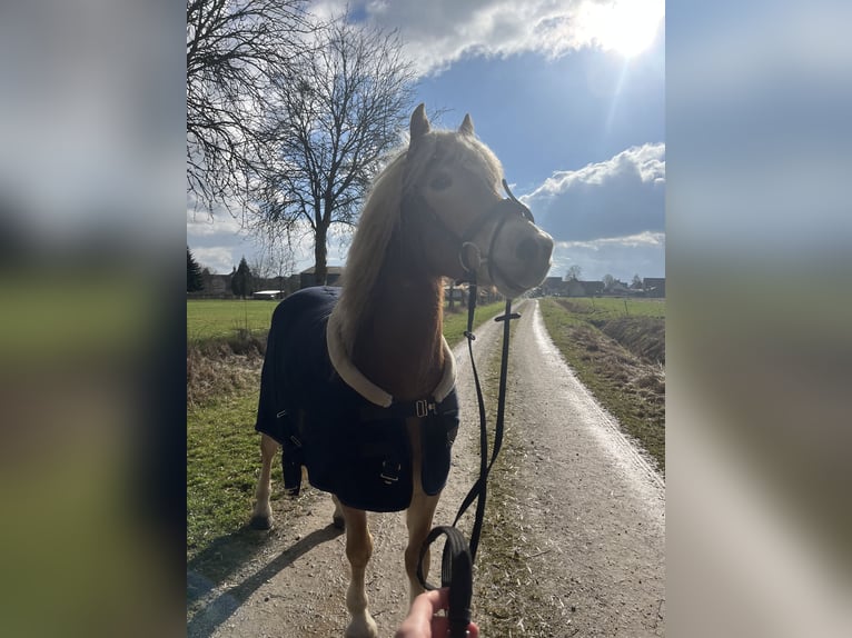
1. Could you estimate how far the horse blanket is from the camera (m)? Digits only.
1.52
